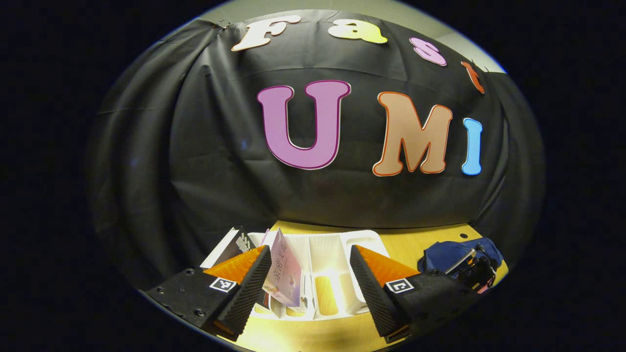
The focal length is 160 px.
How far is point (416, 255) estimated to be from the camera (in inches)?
16.93

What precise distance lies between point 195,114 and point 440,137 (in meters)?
0.969

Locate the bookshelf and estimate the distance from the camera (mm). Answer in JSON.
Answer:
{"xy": [337, 259], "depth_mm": 378}

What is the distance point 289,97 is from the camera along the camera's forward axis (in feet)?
1.472

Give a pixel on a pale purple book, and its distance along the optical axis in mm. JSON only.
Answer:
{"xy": [286, 274], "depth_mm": 285}

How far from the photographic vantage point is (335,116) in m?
0.400

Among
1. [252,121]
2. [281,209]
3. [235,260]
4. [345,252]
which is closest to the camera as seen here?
[235,260]

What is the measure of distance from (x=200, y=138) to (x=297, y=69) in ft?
1.600

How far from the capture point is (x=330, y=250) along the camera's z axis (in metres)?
0.373

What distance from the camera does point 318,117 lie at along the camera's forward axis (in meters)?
0.421

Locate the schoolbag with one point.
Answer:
[442, 254]

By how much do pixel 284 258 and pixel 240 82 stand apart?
26.95 inches

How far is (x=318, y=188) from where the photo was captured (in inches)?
23.20

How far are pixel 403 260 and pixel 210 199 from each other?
2.722 ft

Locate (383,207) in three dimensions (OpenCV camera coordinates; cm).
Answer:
(27.3, 12.8, 56.1)

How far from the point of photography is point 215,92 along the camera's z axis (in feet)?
1.515

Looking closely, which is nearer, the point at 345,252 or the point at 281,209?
the point at 345,252

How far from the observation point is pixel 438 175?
460 mm

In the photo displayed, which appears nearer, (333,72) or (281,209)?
(333,72)

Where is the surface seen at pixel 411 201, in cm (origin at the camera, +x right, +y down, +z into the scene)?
(38.6, 10.2, 52.3)

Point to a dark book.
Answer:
(234, 244)
